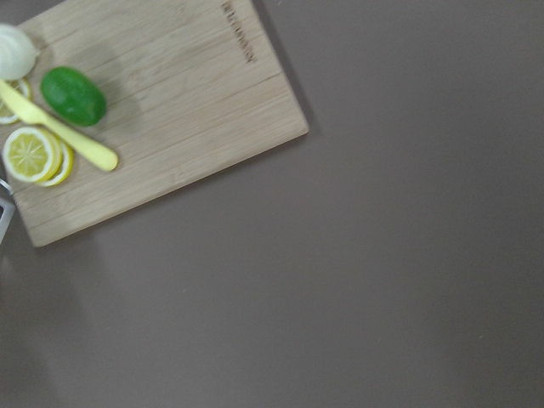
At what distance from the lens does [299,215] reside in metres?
0.411

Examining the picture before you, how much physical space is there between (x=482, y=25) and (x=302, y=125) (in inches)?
7.91

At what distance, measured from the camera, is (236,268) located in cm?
42.0

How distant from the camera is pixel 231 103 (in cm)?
40.4

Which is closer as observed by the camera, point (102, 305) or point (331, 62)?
point (331, 62)

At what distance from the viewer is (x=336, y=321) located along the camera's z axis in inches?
16.02

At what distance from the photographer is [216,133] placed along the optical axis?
0.407m

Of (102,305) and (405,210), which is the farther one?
(102,305)

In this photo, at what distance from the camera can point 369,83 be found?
400 mm

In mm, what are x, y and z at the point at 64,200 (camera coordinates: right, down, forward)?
(-226, -7, 430)

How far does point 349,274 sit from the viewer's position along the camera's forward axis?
1.328 ft

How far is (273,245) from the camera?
0.415 meters

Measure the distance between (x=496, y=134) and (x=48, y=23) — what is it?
0.482 m

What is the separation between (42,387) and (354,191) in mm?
416

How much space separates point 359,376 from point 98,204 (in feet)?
1.079

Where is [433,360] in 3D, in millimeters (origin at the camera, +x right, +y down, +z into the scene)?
(161, 154, 395)

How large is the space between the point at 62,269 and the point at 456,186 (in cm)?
43.2

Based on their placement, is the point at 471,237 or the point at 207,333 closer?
the point at 471,237

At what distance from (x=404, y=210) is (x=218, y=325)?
228mm

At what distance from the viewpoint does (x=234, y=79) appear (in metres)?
0.404

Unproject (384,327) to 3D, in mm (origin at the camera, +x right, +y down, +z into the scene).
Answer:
(114, 123, 401)
